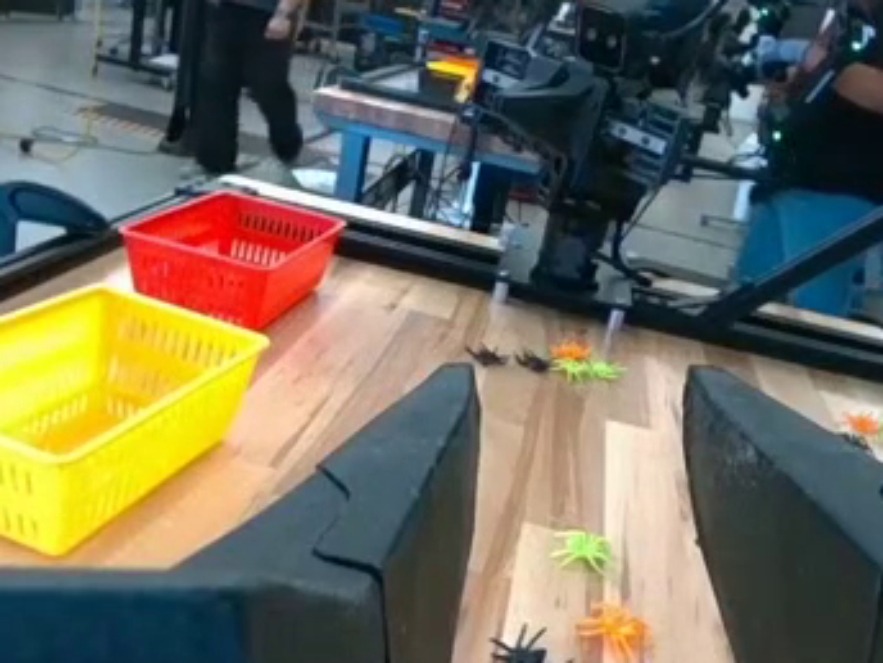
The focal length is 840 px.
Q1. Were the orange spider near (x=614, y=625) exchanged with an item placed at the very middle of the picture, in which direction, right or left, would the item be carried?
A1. right

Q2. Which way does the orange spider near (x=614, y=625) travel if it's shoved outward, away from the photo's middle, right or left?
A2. right

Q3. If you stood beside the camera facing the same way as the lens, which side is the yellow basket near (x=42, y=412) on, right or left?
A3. left

